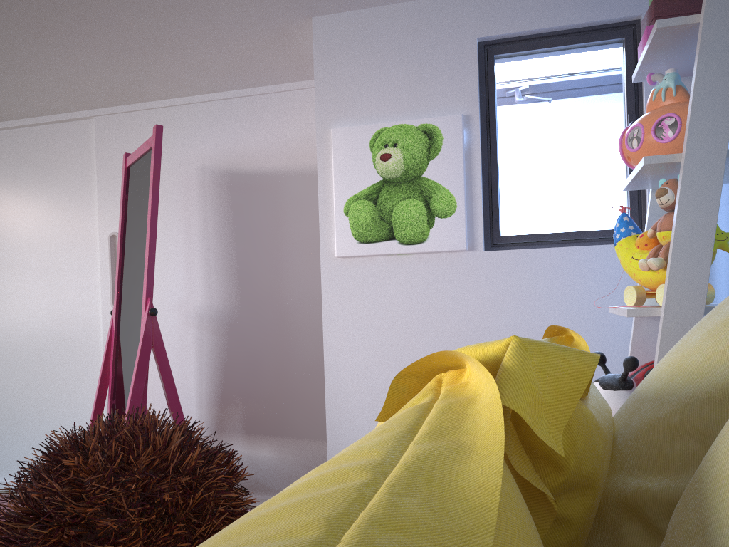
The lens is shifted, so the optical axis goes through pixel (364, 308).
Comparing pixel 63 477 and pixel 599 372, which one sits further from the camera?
pixel 599 372

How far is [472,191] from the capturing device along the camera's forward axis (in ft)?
6.74

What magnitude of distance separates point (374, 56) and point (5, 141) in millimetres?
1967

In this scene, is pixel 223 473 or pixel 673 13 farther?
pixel 673 13

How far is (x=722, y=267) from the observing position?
5.57 feet

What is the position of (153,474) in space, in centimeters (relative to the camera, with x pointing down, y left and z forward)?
(12, 15, 44)

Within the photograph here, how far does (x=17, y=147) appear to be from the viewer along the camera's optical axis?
9.85ft

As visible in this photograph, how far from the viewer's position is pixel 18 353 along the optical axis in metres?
3.02

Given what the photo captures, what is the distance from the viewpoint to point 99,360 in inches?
114

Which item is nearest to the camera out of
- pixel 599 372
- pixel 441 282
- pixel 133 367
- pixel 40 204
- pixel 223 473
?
pixel 223 473

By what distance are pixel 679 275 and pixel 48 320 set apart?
2.74 metres

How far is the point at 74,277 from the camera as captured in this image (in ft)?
9.62

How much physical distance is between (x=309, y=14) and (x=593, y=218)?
1184 millimetres

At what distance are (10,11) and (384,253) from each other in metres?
1.56

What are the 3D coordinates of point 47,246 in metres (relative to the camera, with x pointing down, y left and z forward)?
(-0.29, 1.49, 2.97)

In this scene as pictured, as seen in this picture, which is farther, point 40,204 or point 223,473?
point 40,204

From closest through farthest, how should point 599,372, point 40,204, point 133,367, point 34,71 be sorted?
1. point 599,372
2. point 133,367
3. point 34,71
4. point 40,204

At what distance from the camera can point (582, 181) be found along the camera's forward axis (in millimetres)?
2020

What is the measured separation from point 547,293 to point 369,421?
73 cm

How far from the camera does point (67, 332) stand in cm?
295

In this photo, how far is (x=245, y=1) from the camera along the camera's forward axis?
212 cm

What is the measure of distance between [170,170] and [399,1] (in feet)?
4.08

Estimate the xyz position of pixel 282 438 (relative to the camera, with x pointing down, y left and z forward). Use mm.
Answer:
(546, 345, 2647)
